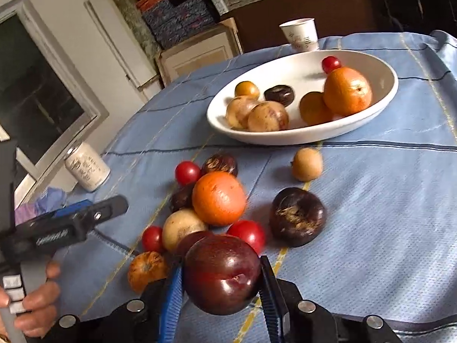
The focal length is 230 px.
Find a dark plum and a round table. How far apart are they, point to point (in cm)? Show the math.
Dark plum: pixel (222, 275), depth ≈ 9.9 cm
Round table: pixel (410, 210), depth ≈ 13.2 cm
Difference in the image plane ≈ 14.2 cm
Depth difference = 13.2 - 9.9 = 3.3 cm
Distance = √(difference in the image plane² + depth difference²) = √(14.2² + 3.3²) = 14.6 cm
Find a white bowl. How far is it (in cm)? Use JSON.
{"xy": [364, 119], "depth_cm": 17.3}
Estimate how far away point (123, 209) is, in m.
0.20
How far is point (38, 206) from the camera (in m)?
0.71
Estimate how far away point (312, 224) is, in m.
0.15
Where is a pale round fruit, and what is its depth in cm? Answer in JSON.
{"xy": [182, 225], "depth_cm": 18.9}
